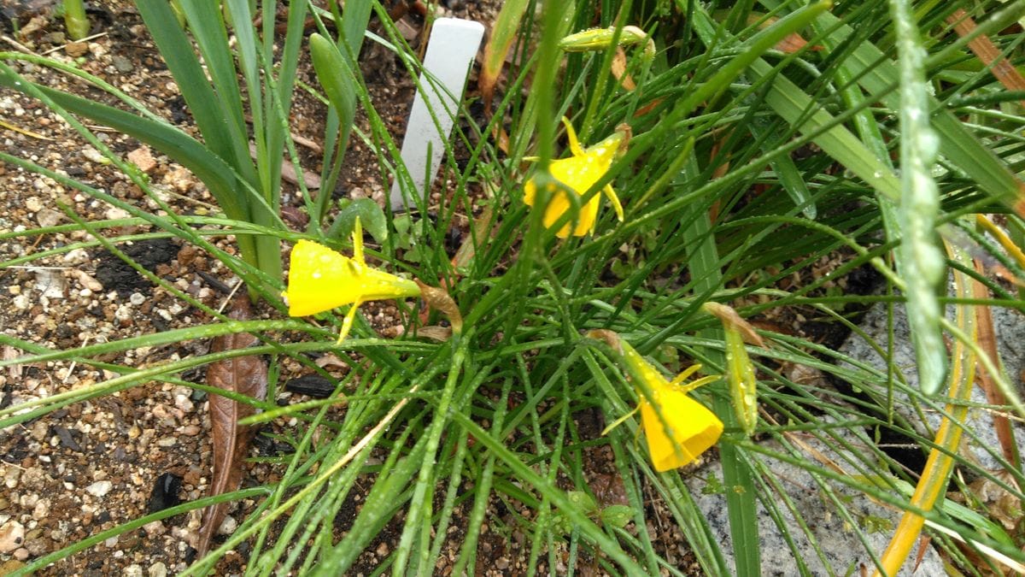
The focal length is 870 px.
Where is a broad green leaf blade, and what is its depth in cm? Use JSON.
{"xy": [336, 96], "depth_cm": 25.8}
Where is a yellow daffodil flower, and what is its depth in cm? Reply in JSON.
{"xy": [667, 409], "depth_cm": 19.7}
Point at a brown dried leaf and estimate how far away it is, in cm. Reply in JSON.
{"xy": [231, 416], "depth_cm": 28.6}
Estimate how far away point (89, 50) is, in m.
0.350
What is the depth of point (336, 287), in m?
0.196
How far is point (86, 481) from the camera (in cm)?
27.2
